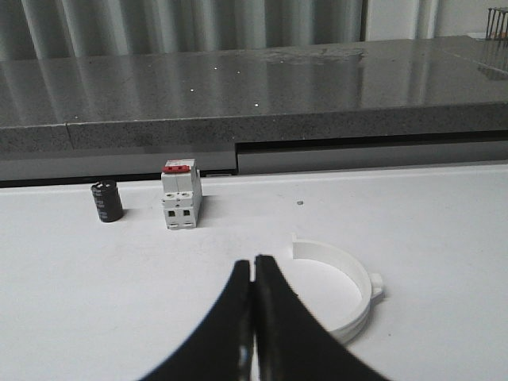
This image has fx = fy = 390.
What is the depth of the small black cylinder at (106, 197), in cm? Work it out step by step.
Actual size: about 5.1 cm
Edges: (102, 181), (112, 220)
Size in pixels = sqrt((112 - 102)^2 + (220 - 181)^2) = 40 px
Distance = focal length * actual size / size in pixels = 390 * 5.1 / 40 = 49.7 cm
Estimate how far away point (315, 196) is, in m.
0.522
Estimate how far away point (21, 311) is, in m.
0.367
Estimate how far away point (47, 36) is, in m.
1.042
